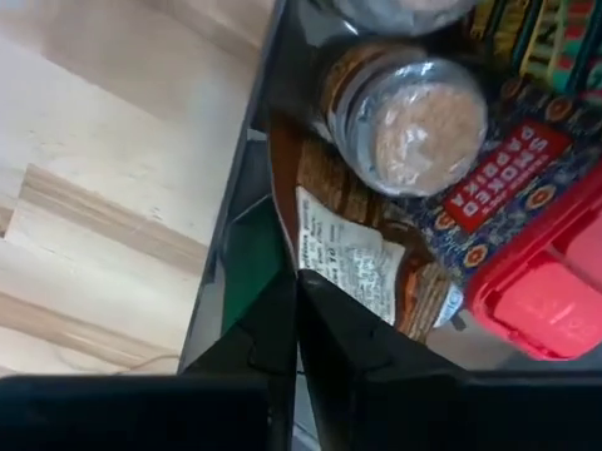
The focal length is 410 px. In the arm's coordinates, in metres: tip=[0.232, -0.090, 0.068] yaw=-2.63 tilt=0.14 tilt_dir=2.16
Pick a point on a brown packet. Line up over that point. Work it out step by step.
Brown packet: pixel (358, 266)
Where the gripper would land: (286, 178)
Offset right in the picture ≈ 0.018 m
Offset up in the picture ≈ -0.002 m
Picture right, in the arm's axes = (cos(yaw), sin(yaw)) = (cos(-2.63), sin(-2.63)) = (-0.872, -0.490)
Picture up, in the arm's axes = (-sin(yaw), cos(yaw)) = (0.490, -0.872)
Move = offset right × picture right + offset up × picture up = 0.018 × (-0.872, -0.490) + (-0.002) × (0.490, -0.872) = (-0.017, -0.007) m
Target = tip + move = (0.232, -0.090) + (-0.017, -0.007) = (0.215, -0.097) m
Length of the move = √((-0.017)² + (-0.007)²) = 0.018 m
Lined up to begin with (within 0.02 m)? 0.018 < 0.02, so yes
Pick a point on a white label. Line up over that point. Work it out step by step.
White label: pixel (307, 256)
Where the gripper would land: (286, 178)
Offset right in the picture ≈ 0.002 m
Offset up in the picture ≈ 0.004 m
Picture right, in the arm's axes = (cos(yaw), sin(yaw)) = (cos(-2.63), sin(-2.63)) = (-0.872, -0.490)
Picture up, in the arm's axes = (-sin(yaw), cos(yaw)) = (0.490, -0.872)
Move = offset right × picture right + offset up × picture up = 0.002 × (-0.872, -0.490) + 0.004 × (0.490, -0.872) = (0.000, -0.004) m
Target = tip + move = (0.232, -0.090) + (0.000, -0.004) = (0.232, -0.094) m
Length of the move = √(0.000² + (-0.004)²) = 0.004 m
Lined up to begin with (within 0.02 m)? 0.004 < 0.02, so yes
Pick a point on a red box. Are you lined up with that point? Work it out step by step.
Red box: pixel (568, 271)
Where the gripper would land: (286, 178)
Offset right in the picture ≈ 0.061 m
Offset up in the picture ≈ 0.013 m, after correcting for the viewing angle (in raw pixels, the point is below the landing spot)
Picture right, in the arm's axes = (cos(yaw), sin(yaw)) = (cos(-2.63), sin(-2.63)) = (-0.872, -0.490)
Picture up, in the arm's axes = (-sin(yaw), cos(yaw)) = (0.490, -0.872)
Move = offset right × picture right + offset up × picture up = 0.061 × (-0.872, -0.490) + 0.013 × (0.490, -0.872) = (-0.047, -0.041) m
Target = tip + move = (0.232, -0.090) + (-0.047, -0.041) = (0.185, -0.131) m
Length of the move = √((-0.047)² + (-0.041)²) = 0.062 m
Lined up (within 0.02 m)? 0.062 ≥ 0.02, so no
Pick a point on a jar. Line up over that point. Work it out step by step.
Jar: pixel (405, 119)
Where the gripper would land: (286, 178)
Offset right in the picture ≈ 0.025 m
Offset up in the picture ≈ 0.042 m
Picture right, in the arm's axes = (cos(yaw), sin(yaw)) = (cos(-2.63), sin(-2.63)) = (-0.872, -0.490)
Picture up, in the arm's axes = (-sin(yaw), cos(yaw)) = (0.490, -0.872)
Move = offset right × picture right + offset up × picture up = 0.025 × (-0.872, -0.490) + 0.042 × (0.490, -0.872) = (-0.001, -0.049) m
Target = tip + move = (0.232, -0.090) + (-0.001, -0.049) = (0.231, -0.139) m
Length of the move = √((-0.001)² + (-0.049)²) = 0.049 m
Lined up to begin with (within 0.02 m)? 0.049 ≥ 0.02, so no
